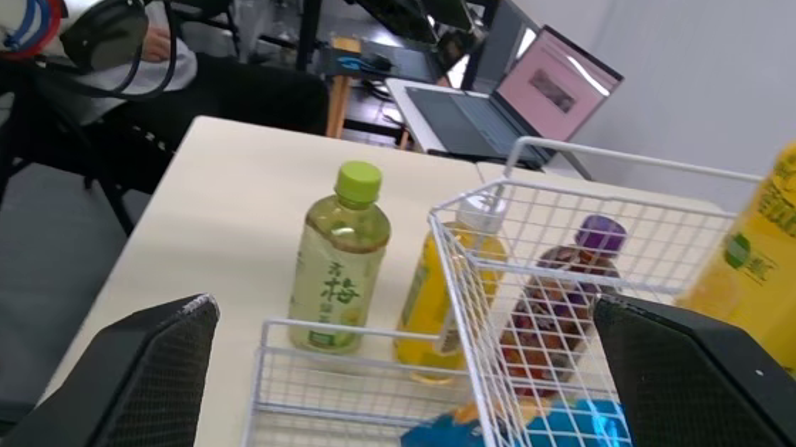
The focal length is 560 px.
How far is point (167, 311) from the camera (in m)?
0.083
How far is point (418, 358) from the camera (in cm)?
40.8
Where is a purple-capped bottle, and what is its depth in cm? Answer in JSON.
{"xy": [565, 314], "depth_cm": 38.0}
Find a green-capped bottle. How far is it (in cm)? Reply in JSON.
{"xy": [346, 229], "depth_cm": 36.4}
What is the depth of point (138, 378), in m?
0.068
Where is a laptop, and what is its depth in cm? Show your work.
Pixel: (557, 83)
Edges: (437, 136), (601, 63)
Apparent size = √((601 - 437)² + (136 - 63)²) = 180 px
Real size ≈ 35.6 cm
Depth = focal length × real size / apparent size = 560 × 35.6 / 180 = 110.8 cm
